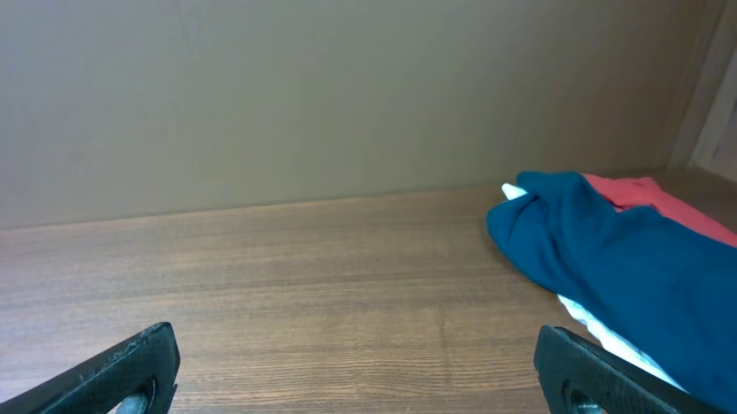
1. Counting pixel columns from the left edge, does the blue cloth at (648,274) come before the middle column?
No
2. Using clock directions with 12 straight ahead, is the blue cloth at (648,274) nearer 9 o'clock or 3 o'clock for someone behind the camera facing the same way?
3 o'clock
